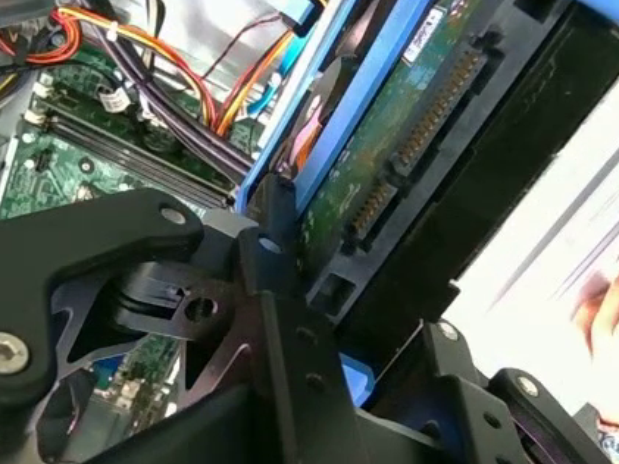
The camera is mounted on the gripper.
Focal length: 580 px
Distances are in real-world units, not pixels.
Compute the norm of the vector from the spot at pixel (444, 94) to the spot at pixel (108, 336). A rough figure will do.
around 3 inches
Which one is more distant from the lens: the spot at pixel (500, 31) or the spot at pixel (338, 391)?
the spot at pixel (500, 31)
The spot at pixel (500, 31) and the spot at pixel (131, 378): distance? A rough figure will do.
around 17 inches
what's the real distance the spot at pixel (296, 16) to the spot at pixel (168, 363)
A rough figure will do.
around 11 inches
